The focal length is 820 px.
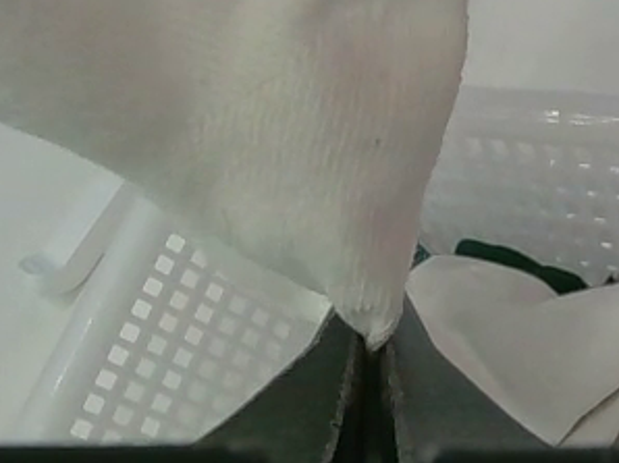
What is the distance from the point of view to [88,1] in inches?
4.46

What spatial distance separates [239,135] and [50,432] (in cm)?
24.7

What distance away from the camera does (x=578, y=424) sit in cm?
20.1

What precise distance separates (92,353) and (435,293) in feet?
0.486

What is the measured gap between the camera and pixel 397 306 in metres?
0.119

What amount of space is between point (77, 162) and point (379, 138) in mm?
503

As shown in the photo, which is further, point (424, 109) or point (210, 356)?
point (210, 356)

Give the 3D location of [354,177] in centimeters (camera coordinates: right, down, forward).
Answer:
(0.6, -0.8, 11.4)

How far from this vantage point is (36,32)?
11.2 centimetres

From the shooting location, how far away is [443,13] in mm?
114

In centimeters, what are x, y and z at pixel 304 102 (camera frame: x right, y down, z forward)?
(-0.1, -1.8, 11.3)

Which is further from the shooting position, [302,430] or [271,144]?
[271,144]

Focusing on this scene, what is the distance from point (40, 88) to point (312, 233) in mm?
43

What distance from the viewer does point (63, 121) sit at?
0.119m

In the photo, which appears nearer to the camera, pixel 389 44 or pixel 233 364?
pixel 389 44

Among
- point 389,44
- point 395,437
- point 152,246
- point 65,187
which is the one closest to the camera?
point 395,437

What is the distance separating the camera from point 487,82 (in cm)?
41.9

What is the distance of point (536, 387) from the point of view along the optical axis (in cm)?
21.5

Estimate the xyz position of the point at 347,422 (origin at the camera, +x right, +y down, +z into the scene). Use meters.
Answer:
(0.004, 0.020, 0.087)

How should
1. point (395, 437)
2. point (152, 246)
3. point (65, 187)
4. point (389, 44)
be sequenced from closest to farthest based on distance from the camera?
point (395, 437), point (389, 44), point (152, 246), point (65, 187)

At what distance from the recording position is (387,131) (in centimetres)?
11.4

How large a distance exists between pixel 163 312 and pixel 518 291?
0.511 ft

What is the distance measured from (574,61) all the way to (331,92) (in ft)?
1.044
